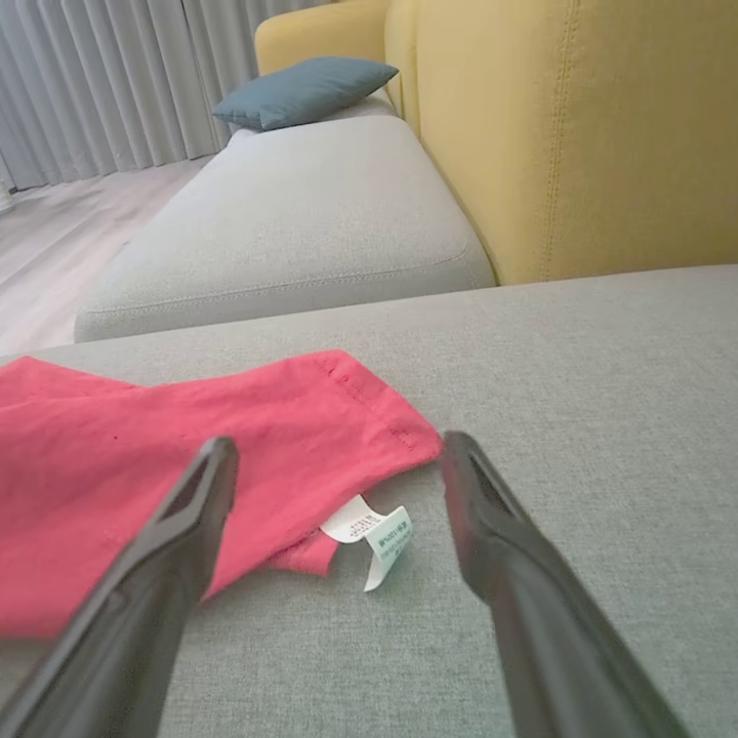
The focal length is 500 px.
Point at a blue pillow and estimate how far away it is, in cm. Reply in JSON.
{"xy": [301, 93], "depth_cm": 150.1}
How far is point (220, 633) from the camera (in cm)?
20.9
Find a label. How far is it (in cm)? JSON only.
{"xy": [356, 524], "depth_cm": 22.3}
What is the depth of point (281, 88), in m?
1.555
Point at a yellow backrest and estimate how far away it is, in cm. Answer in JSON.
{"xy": [633, 126], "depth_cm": 44.4}
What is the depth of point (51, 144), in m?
3.488
